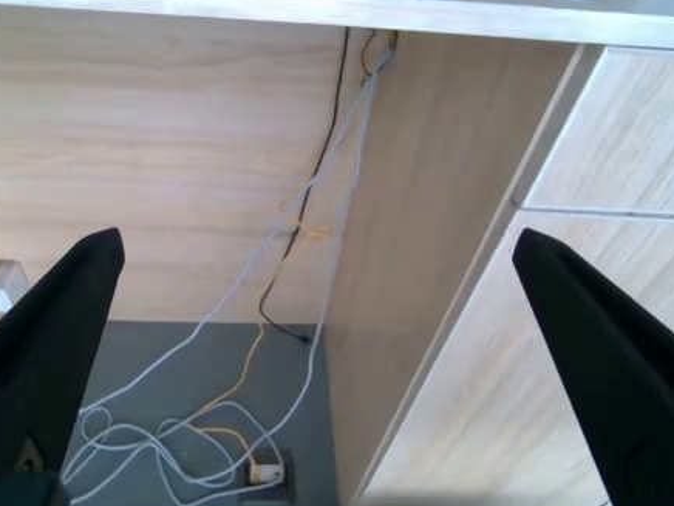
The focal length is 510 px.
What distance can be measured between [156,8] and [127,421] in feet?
3.055

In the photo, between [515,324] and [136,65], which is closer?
[515,324]

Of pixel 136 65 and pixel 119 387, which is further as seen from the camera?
pixel 119 387

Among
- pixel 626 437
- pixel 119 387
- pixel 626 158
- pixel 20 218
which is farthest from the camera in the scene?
pixel 119 387

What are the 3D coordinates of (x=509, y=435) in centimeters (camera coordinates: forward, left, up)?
(68.0, -21.6, -23.2)

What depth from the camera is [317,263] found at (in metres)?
1.079

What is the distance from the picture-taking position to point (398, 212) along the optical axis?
68.9 cm

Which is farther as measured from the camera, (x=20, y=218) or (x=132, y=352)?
(x=132, y=352)

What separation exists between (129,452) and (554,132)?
94.7 cm

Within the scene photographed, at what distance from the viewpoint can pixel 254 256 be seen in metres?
1.058

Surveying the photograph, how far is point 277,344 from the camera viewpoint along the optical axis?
117.2 centimetres

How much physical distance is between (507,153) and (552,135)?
0.052 m

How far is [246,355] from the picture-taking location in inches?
45.01

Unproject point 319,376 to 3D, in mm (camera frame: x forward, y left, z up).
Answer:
(1137, 40, -272)

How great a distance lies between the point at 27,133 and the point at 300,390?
0.716m

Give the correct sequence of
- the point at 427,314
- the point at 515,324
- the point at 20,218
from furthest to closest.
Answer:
1. the point at 20,218
2. the point at 427,314
3. the point at 515,324

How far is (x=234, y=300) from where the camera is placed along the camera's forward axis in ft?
3.769

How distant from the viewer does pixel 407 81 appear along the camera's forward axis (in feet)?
2.172

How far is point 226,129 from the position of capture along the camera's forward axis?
0.851 meters

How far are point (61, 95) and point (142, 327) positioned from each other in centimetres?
55.8

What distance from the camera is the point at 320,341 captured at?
1.190 meters

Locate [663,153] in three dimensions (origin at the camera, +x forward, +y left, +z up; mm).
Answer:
(381, -220, 67)

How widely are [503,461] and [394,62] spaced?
563 millimetres
